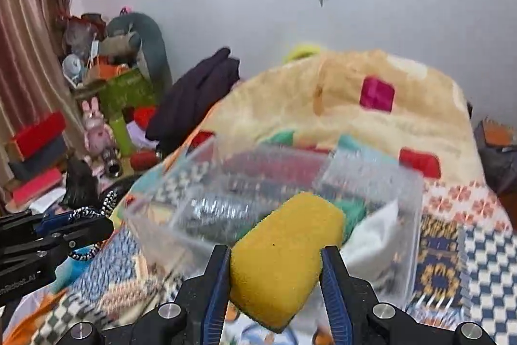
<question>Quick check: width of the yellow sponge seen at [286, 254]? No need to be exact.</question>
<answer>0.03 m</answer>
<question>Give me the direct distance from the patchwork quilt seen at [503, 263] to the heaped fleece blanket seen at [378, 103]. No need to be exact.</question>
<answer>0.52 m</answer>
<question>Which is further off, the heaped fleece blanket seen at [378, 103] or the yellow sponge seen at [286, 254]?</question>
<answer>The heaped fleece blanket</answer>
